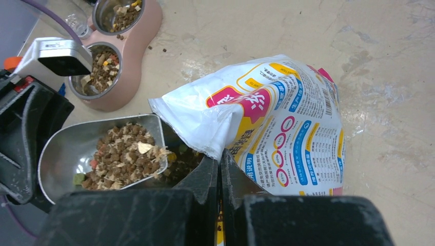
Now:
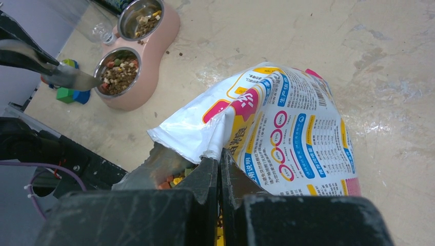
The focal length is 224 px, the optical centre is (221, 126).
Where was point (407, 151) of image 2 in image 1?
[388, 155]
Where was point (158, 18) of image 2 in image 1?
[138, 9]
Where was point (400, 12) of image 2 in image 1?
[386, 14]
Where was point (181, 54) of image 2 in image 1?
[165, 50]
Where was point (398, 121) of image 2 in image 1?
[381, 125]
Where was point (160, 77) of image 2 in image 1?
[143, 75]
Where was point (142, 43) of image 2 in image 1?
[122, 38]
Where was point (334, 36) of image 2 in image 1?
[323, 37]
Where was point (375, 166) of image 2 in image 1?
[360, 168]
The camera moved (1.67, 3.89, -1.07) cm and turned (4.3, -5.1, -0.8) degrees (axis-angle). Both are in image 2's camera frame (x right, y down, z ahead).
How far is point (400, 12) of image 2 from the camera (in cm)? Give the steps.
Same point in image 1: (386, 14)
Lens distortion: small
Without the rotation = (386, 14) rotated by (-4.3, 5.1, 0.8) degrees = (414, 30)
Parallax in y = 30 − 12 = 18 px
Pixels from centre = 30 − 126 = -96 px
Depth = (focal length × move down − pixels from centre × move ahead) / parallax = (224 × 3.89 − (-96) × (-1.07)) / 18 = (871.36 − 102.72) / 18 = 768.64 / 18 = 42.7 cm
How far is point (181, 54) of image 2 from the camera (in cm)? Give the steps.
Same point in image 1: (165, 50)
Lens distortion: small
Without the rotation = (165, 50) rotated by (-4.3, 5.1, 0.8) degrees = (188, 69)
Parallax in y = 69 − 54 = 15 px
Pixels from centre = 69 − 126 = -57 px
Depth = (focal length × move down − pixels from centre × move ahead) / parallax = (224 × 3.89 − (-57) × (-1.07)) / 15 = (871.36 − 60.99) / 15 = 810.37 / 15 = 54.0 cm
